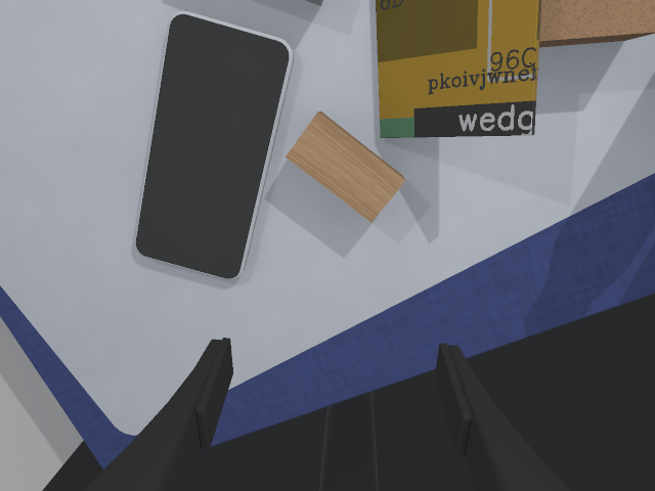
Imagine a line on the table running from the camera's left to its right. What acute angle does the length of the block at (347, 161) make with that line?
about 37 degrees
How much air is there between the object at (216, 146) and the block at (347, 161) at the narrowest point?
about 0.011 meters
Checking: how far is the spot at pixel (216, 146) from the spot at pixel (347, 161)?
about 0.084 meters
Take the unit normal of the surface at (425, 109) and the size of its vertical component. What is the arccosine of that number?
about 37 degrees
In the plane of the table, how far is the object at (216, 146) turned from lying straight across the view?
about 75 degrees
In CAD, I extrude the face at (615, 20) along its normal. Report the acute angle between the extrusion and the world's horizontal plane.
about 90 degrees
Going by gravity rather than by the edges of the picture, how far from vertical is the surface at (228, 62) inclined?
about 90 degrees
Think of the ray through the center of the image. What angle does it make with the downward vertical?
about 17 degrees
